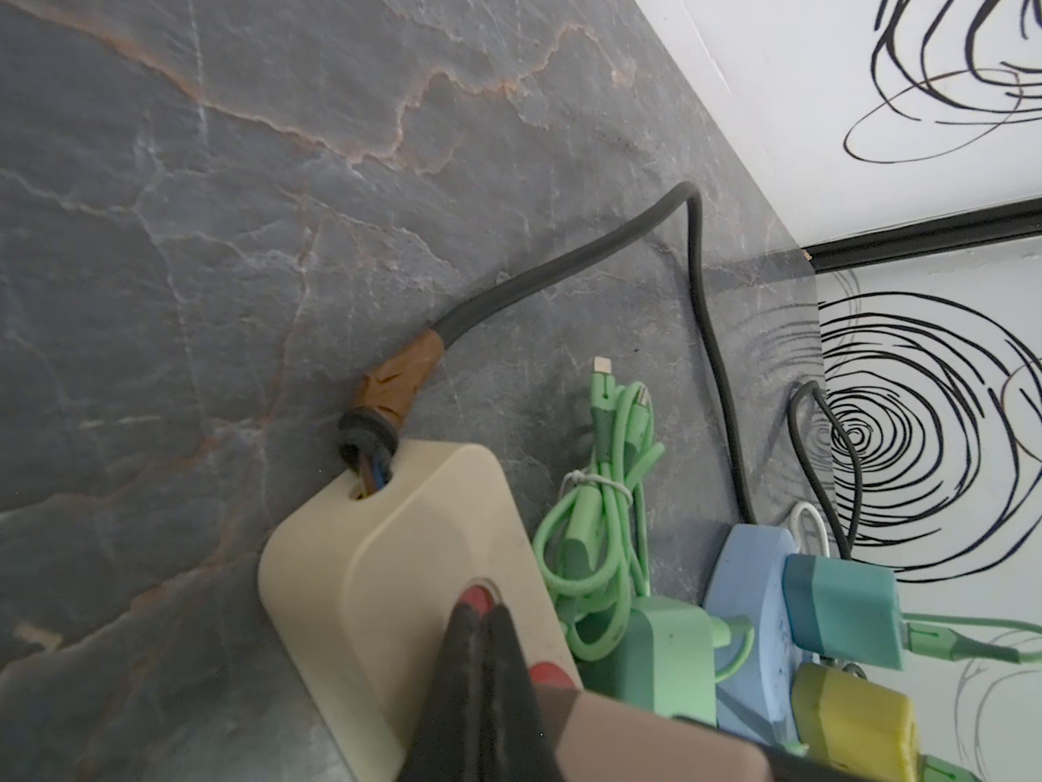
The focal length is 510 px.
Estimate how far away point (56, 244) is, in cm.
8.1
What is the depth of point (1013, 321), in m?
0.547
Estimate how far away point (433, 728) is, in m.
0.065
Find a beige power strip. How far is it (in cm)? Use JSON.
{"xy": [367, 564], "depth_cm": 8.4}
